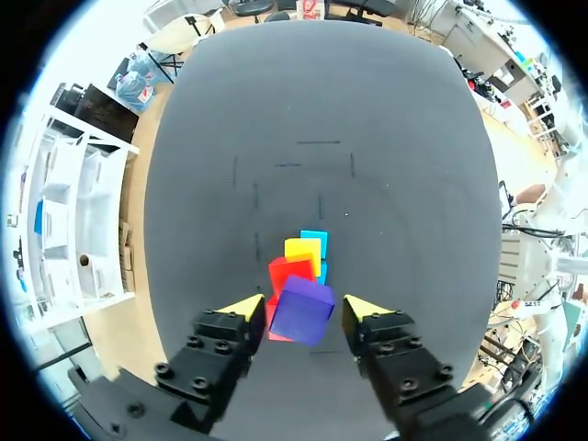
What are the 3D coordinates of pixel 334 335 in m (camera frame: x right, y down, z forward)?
(0.046, 0.159, 0.242)

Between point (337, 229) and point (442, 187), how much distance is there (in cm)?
18.5

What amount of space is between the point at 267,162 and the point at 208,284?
0.195 metres

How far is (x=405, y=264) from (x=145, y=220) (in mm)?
423

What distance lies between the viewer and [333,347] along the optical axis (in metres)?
0.241

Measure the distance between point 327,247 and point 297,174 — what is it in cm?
10.4

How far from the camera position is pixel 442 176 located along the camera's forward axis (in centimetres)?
24.3

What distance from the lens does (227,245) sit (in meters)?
0.250

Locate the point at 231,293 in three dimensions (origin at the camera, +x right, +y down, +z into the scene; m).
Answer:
(-0.100, 0.097, 0.248)

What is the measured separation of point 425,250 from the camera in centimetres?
24.1

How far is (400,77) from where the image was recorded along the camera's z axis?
0.821 ft

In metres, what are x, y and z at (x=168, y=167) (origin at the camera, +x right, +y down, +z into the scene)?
(-0.224, -0.095, 0.257)

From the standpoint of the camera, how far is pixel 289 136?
9.94 inches

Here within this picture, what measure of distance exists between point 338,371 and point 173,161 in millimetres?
435

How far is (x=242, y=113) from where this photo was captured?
10.08 inches

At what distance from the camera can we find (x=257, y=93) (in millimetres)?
257

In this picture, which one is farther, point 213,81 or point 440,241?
point 213,81

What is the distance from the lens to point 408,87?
0.249m

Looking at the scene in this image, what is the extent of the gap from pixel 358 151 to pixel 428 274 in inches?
8.22
